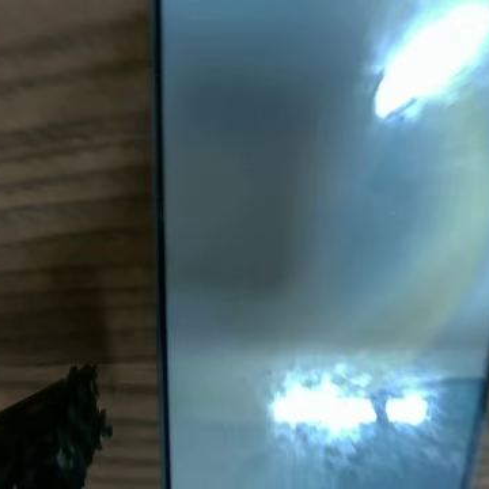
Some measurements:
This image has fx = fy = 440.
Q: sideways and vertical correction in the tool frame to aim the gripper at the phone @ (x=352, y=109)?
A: 9 mm right and 58 mm up
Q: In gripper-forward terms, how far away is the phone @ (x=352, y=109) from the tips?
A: 20 mm
